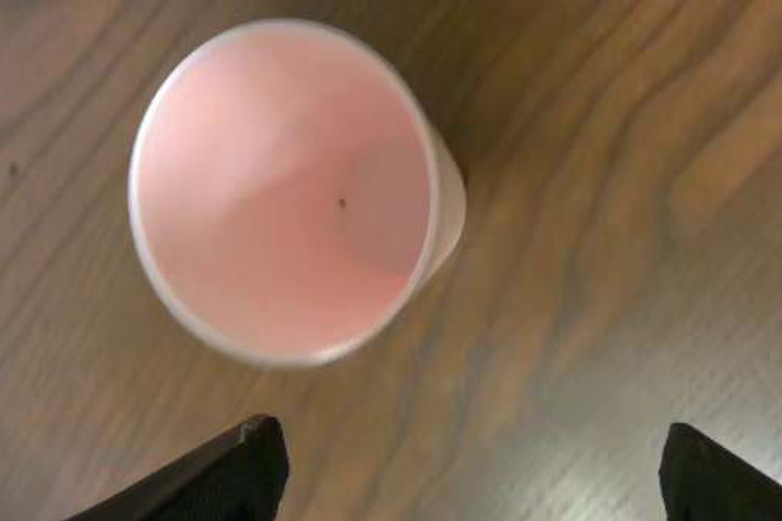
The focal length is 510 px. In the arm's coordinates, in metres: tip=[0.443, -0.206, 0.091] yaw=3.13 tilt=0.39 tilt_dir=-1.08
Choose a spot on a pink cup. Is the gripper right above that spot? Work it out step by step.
Pink cup: pixel (349, 210)
Spot straight below the gripper: (518, 348)
Gap right in the picture ≈ -0.067 m
Gap up in the picture ≈ 0.052 m
Picture right, in the arm's axes = (cos(yaw), sin(yaw)) = (cos(3.13), sin(3.13)) = (-1.000, 0.012)
Picture up, in the arm's axes = (-sin(yaw), cos(yaw)) = (-0.012, -1.000)
Move = gap right × picture right + gap up × picture up = -0.067 × (-1.000, 0.012) + 0.052 × (-0.012, -1.000) = (0.066, -0.053) m
Goal = tip + move = (0.443, -0.206) + (0.066, -0.053) = (0.509, -0.259) m
Distance to move = √(0.066² + (-0.053)²) = 0.085 m
Lined up (within 0.02 m)? 0.085 ≥ 0.02, so no
